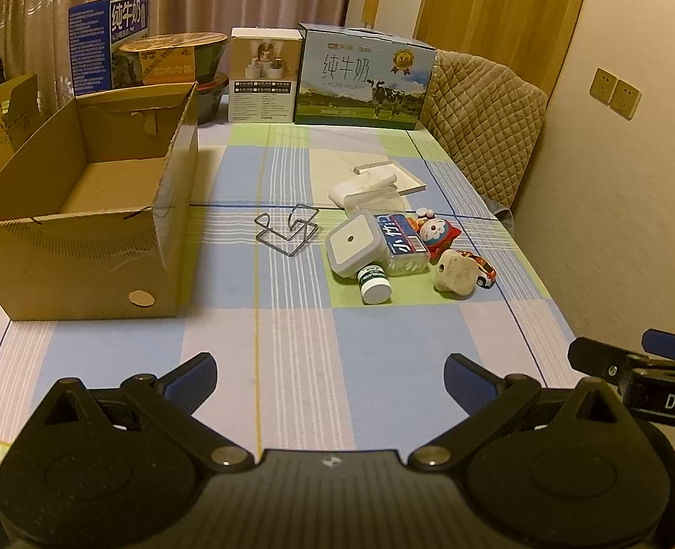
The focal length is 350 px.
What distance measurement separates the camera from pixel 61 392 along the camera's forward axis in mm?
68

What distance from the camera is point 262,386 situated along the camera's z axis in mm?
280

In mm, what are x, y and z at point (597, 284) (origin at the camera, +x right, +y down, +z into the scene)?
(712, 31, 754)

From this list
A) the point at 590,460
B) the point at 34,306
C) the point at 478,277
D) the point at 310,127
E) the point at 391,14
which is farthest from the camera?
the point at 391,14

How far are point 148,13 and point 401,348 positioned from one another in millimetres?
837

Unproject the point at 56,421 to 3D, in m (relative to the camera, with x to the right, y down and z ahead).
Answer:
(-0.072, 0.038, 0.061)

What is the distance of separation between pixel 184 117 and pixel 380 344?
32.4 centimetres

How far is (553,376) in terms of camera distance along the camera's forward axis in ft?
1.072

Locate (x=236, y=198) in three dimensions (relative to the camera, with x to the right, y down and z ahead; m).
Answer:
(-0.139, -0.104, 0.456)

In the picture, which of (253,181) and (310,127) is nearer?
(253,181)

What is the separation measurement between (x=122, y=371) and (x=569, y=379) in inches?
18.45

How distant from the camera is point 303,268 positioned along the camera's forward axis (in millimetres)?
387

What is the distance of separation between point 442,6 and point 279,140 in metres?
0.543

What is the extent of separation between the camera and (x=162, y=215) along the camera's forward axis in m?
0.254

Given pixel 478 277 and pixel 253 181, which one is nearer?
pixel 478 277

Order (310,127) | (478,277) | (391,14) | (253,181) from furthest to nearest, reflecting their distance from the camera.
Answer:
(391,14)
(310,127)
(253,181)
(478,277)

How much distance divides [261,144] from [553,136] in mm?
876

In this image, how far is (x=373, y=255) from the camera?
14.07 inches

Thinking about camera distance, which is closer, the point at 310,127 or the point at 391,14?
the point at 310,127

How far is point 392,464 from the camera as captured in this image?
58 mm

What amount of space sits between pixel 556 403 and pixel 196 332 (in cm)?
29.8

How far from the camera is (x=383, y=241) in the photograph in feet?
1.184

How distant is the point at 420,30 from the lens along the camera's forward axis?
2.207ft
